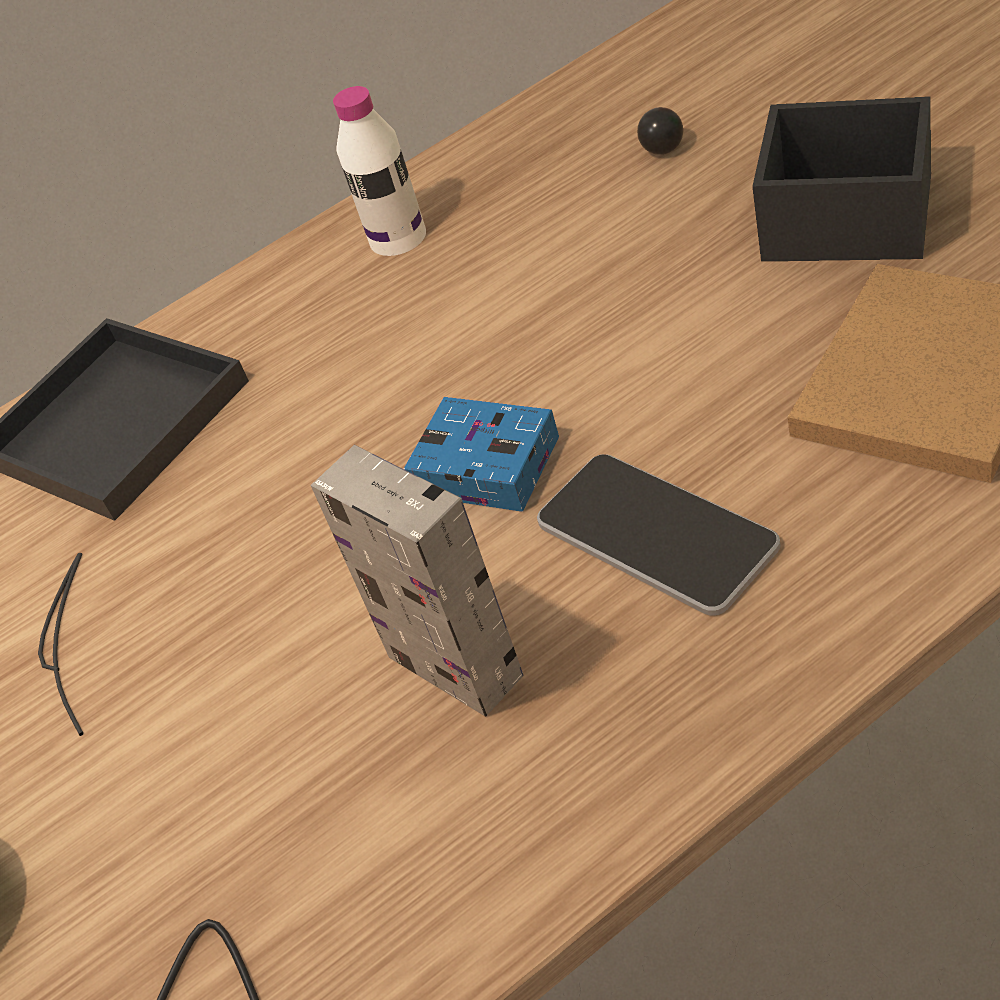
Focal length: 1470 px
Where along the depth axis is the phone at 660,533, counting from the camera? 38.5 in
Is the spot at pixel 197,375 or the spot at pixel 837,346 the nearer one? The spot at pixel 837,346
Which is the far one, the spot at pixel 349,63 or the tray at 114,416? The spot at pixel 349,63
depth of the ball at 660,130 49.4 in
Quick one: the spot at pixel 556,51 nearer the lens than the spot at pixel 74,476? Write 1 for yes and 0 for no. 0
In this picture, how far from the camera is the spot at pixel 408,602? 34.3 in
